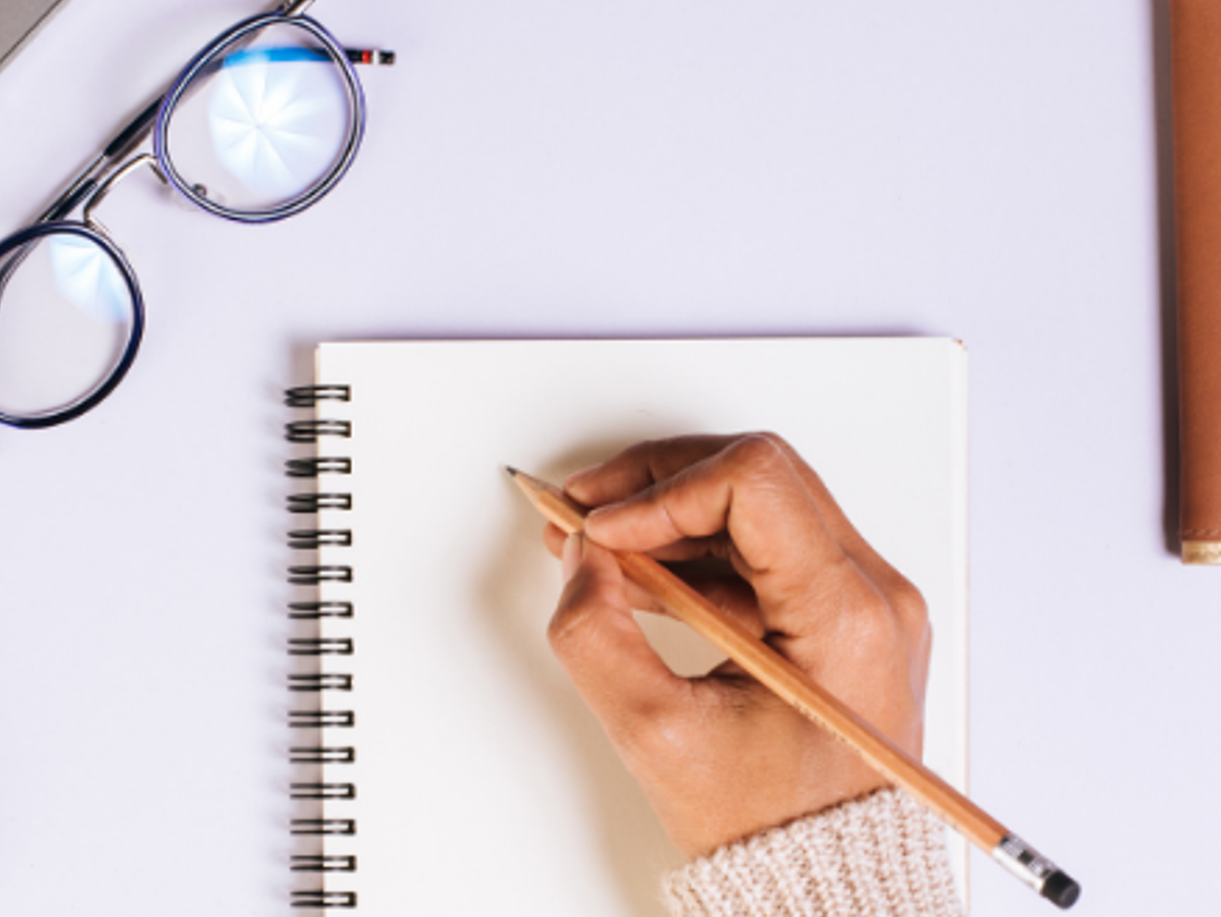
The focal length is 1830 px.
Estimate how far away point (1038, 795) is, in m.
0.451
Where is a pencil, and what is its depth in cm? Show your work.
Pixel: (818, 700)
Opposite edges: (505, 466), (1074, 901)
Span in the image = √((1074 − 505)² + (901 − 466)²) = 716 px
Physical span ≈ 15.1 cm
Distance = focal length × physical span / span in the image = 1830 × 15.1 / 716 = 38.6 cm
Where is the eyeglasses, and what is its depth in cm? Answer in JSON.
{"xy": [76, 268], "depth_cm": 45.0}
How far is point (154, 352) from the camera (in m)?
0.453
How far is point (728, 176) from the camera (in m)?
0.453
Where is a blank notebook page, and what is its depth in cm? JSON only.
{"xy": [531, 790], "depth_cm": 44.5}
